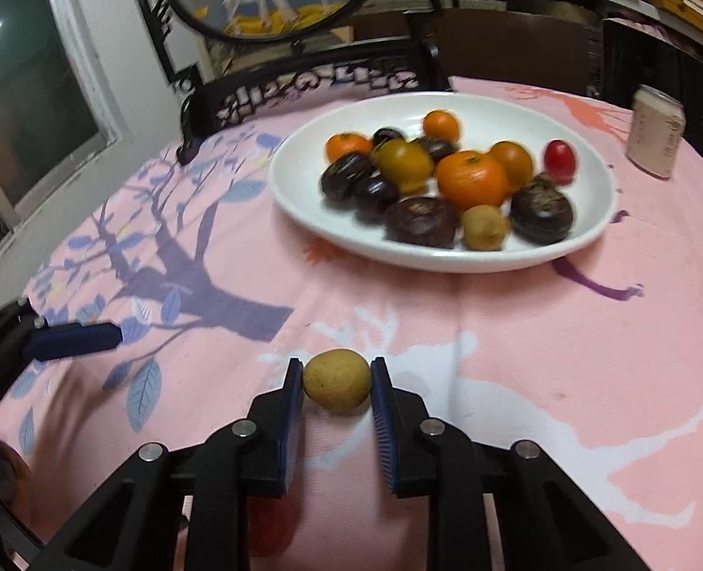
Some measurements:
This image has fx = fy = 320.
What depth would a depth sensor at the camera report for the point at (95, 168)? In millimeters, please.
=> 870 mm
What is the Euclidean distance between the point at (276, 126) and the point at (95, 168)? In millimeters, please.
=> 1056 mm
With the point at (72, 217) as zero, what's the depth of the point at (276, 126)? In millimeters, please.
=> -462 mm
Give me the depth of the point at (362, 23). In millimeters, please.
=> 845 mm
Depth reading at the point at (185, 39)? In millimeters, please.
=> 930 mm
